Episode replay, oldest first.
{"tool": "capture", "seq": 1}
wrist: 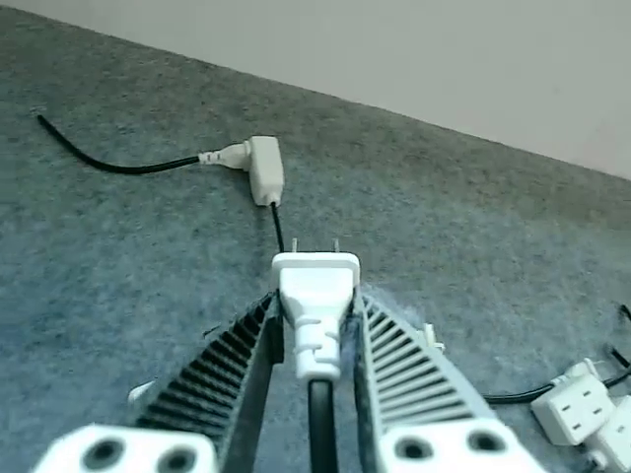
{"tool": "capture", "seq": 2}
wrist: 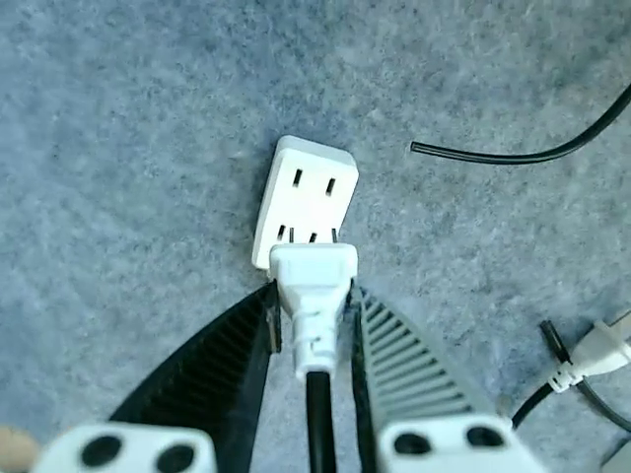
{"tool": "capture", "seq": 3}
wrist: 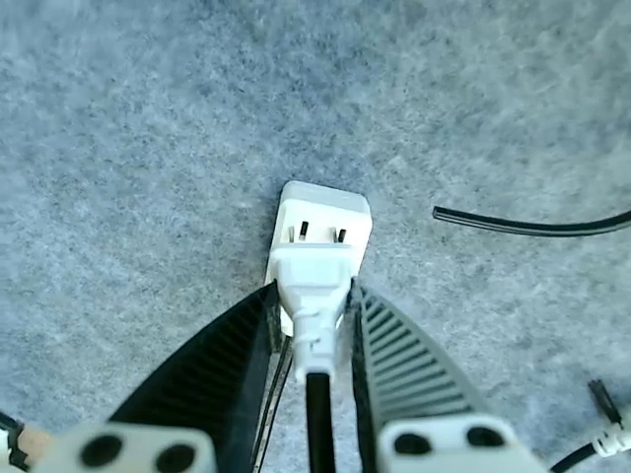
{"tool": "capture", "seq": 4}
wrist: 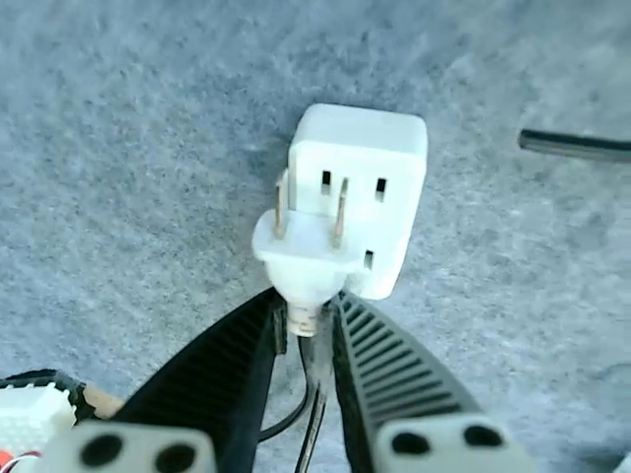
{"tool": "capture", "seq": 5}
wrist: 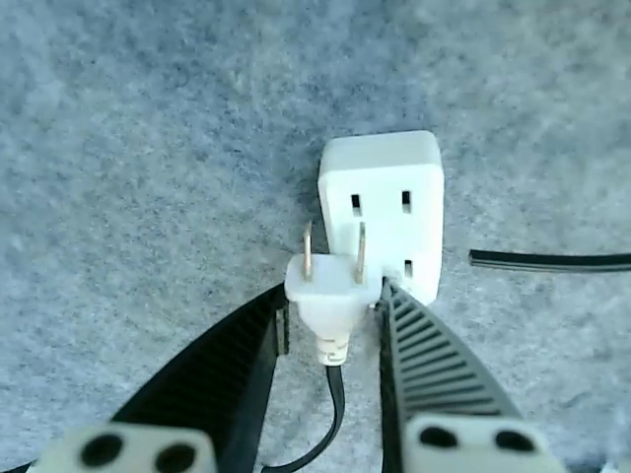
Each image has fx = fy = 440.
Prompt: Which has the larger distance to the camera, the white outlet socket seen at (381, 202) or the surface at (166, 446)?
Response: white outlet socket seen at (381, 202)

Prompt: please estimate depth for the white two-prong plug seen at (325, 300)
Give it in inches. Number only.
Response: 4.8

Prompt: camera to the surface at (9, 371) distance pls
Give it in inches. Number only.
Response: 7.9

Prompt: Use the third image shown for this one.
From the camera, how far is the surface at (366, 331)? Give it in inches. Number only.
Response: 4.2

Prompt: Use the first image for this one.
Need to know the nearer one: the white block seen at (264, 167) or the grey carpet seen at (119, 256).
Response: grey carpet

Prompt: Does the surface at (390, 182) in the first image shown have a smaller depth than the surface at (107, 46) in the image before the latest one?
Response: No.

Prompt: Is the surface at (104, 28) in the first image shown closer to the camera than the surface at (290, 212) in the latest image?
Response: No.

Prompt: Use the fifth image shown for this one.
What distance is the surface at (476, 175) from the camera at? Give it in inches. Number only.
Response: 4.8

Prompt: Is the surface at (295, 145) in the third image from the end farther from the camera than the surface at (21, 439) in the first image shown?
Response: No.

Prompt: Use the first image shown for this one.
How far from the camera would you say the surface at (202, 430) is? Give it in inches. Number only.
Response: 3.2

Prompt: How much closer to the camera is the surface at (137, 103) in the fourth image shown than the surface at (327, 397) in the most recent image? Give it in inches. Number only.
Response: 2.8

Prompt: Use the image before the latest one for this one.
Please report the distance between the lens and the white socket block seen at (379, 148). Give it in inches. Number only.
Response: 3.9

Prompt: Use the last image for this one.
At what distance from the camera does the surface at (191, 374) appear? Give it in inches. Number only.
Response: 3.7

